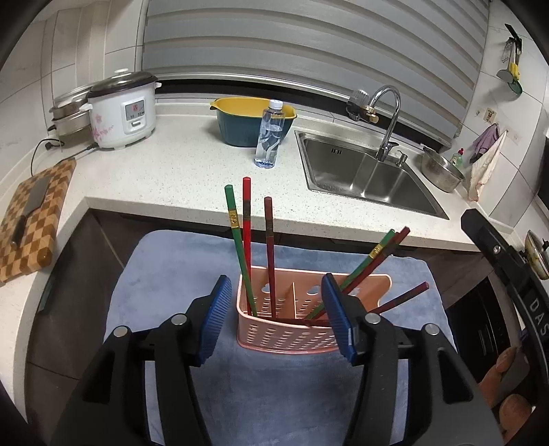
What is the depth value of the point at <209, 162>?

521 mm

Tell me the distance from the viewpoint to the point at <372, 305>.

254 mm

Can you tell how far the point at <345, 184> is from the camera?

920 mm

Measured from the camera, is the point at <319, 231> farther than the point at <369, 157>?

No

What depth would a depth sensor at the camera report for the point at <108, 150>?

503 mm

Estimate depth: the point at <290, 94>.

808 mm

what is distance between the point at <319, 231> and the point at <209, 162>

329 mm

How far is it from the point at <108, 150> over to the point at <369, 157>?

1013 mm

